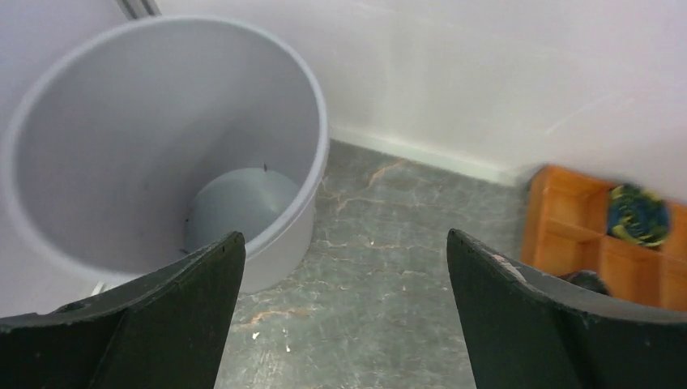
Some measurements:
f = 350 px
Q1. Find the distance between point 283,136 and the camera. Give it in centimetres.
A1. around 43.6 centimetres

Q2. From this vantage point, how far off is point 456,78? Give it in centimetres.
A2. around 43.5 centimetres

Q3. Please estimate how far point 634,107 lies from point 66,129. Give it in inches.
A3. around 22.9 inches

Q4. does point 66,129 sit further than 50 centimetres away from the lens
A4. no

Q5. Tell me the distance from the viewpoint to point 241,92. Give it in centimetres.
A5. around 39.1 centimetres

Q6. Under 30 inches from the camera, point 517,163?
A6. yes

